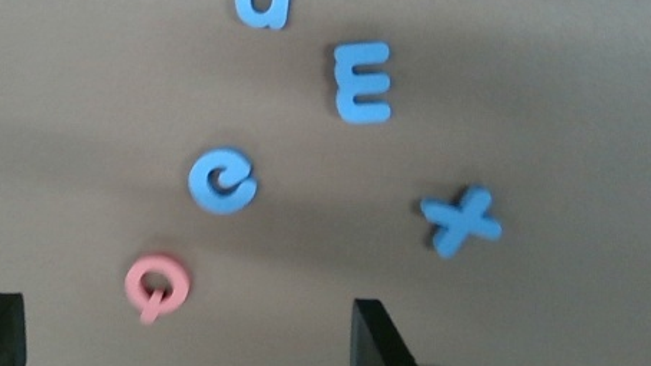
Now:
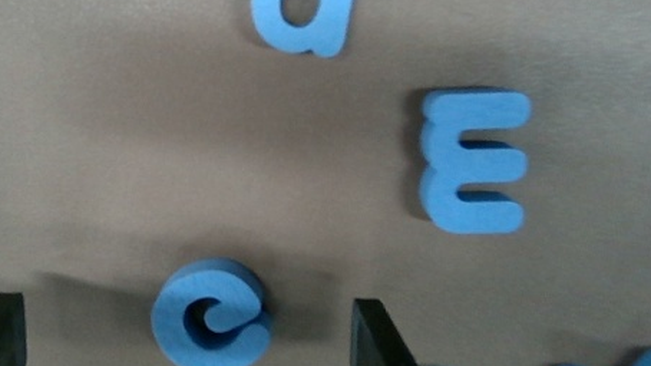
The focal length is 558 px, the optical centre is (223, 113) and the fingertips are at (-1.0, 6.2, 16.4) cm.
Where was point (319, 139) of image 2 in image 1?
[277, 75]
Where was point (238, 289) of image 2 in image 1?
[237, 161]
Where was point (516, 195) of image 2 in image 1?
[386, 100]
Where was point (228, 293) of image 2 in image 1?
[231, 163]
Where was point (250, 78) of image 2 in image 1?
[237, 42]
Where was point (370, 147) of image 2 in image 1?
[306, 77]
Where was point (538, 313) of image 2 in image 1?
[406, 167]
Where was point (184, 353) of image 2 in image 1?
[208, 201]
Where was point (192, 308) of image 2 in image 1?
[211, 173]
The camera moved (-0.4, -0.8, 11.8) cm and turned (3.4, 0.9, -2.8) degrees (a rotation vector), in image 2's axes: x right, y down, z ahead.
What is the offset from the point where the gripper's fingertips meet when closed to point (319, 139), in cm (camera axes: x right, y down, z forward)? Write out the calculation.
Same point in image 1: (277, 75)
Lens distortion: small
With the camera's turn undone = (277, 75) rotated by (-3.4, -0.9, 2.8) degrees = (269, 111)
Shift in x = 269 - 319 = -50 px
Pixels from centre = 269 - 223 = 46 px
Depth = (focal length * move right - pixels from centre * move ahead) / shift = (558 * (-0.4) - 46 * 11.8) / (-50) = (-223.2 - 542.8) / (-50) = -766 / (-50) = 15.3 cm
Right of the camera = (x - centre x) * depth / focal length = (319 - 223) * 15.3 / 558 = 2.6 cm
Down from the camera = (y - centre y) * depth / focal length = (139 - 113) * 15.3 / 558 = 0.7 cm
From the fingertips = (right, down, depth) - fingertips = (2.6, 0.7, 15.3) - (-1.0, 6.2, 16.4) = (3.6, -5.5, -1.1) cm
If I closed now, would that point be between the fingertips? no
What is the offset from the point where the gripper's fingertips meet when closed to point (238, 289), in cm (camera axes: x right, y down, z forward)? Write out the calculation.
Same point in image 1: (237, 161)
Lens distortion: small
With the camera's turn undone = (237, 161) rotated by (-3.4, -0.9, 2.8) degrees = (225, 195)
Shift in y = 195 - 289 = -94 px
Pixels from centre = 195 - 113 = 82 px
Depth = (focal length * move down - pixels from centre * move ahead) / shift = (558 * (-0.8) - 82 * 11.8) / (-94) = (-446.4 - 967.6) / (-94) = -1414 / (-94) = 15.0 cm
Right of the camera = (x - centre x) * depth / focal length = (238 - 223) * 15.0 / 558 = 0.4 cm
Down from the camera = (y - centre y) * depth / focal length = (289 - 113) * 15.0 / 558 = 4.7 cm
From the fingertips = (right, down, depth) - fingertips = (0.4, 4.7, 15.0) - (-1.0, 6.2, 16.4) = (1.4, -1.5, -1.4) cm
If I closed now, would that point be between the fingertips? maybe
